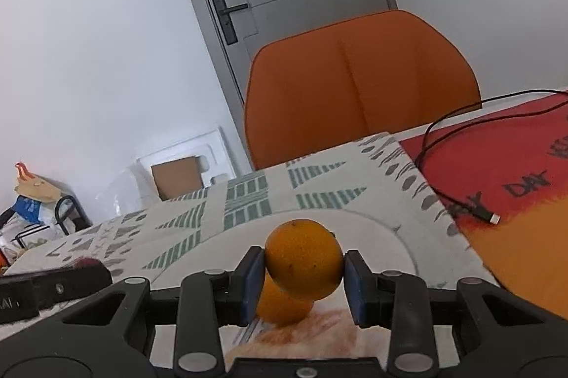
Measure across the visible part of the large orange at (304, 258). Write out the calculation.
True size ~ 2.9 cm
Edges: (304, 219), (304, 299)
Size in the image = 299 - 219 = 80 px
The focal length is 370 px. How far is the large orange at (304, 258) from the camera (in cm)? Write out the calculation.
Depth = focal length * true size / size in the image = 370 * 2.9 / 80 = 13.4 cm
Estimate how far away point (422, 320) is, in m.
0.071
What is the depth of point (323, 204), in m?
0.381
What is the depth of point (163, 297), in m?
0.090
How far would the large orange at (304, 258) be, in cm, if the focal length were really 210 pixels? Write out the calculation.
Depth = focal length * true size / size in the image = 210 * 2.9 / 80 = 7.6 cm
